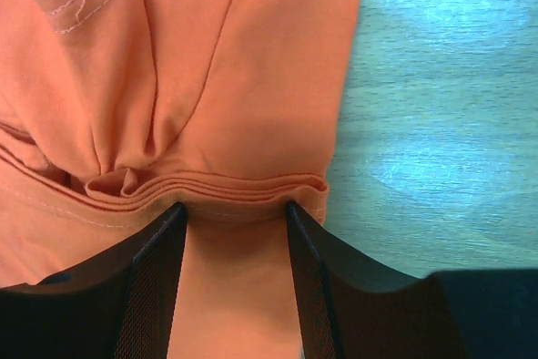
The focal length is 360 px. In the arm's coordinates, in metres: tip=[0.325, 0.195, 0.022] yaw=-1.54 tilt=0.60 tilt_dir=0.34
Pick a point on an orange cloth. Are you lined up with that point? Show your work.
Orange cloth: at (136, 79)
Going straight down, the gripper lands at: (234, 211)
Offset right in the image ~ -0.035 m
Offset up in the image ~ 0.053 m
Image right, in the arm's axes = (cos(yaw), sin(yaw)) = (cos(-1.54), sin(-1.54)) = (0.031, -1.000)
Image up, in the arm's axes = (-sin(yaw), cos(yaw)) = (1.000, 0.031)
Move = offset right * image right + offset up * image up = -0.035 * (0.031, -1.000) + 0.053 * (1.000, 0.031) = (0.052, 0.037) m
Goal = tip + move = (0.325, 0.195) + (0.052, 0.037) = (0.377, 0.232) m
Distance to move = sqrt(0.052**2 + 0.037**2) = 0.064 m
Lined up (within 0.02 m)? 0.064 >= 0.02, so no
